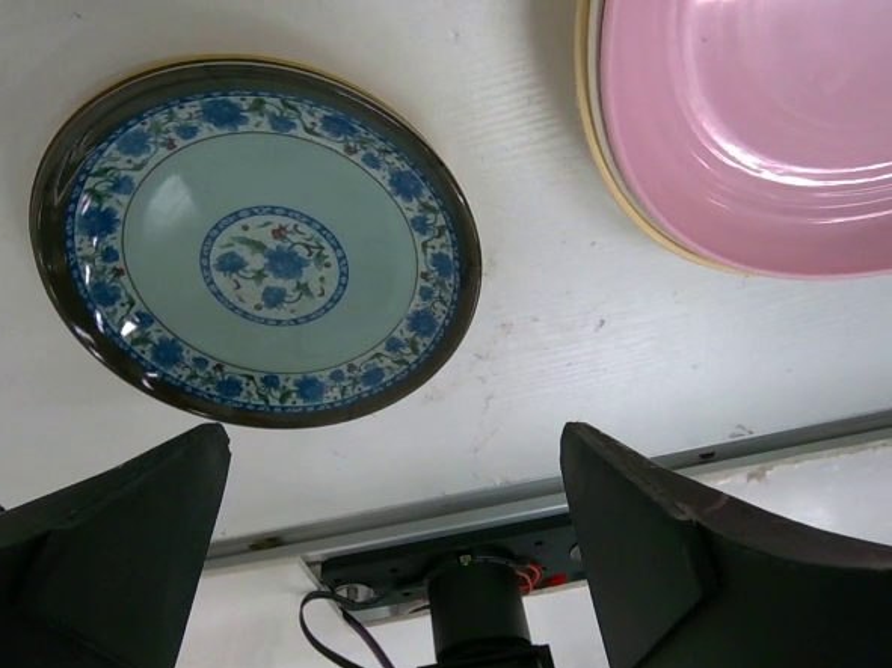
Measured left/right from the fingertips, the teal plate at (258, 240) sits 48 millimeters left.
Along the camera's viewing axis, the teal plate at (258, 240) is 209 millimeters out.
